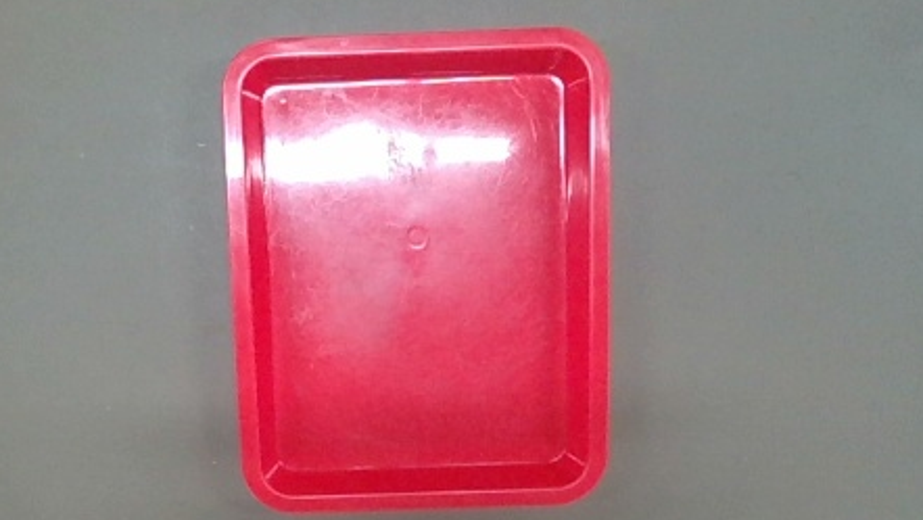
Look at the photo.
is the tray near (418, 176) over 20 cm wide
yep
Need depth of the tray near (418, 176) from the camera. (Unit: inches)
~22.9 in
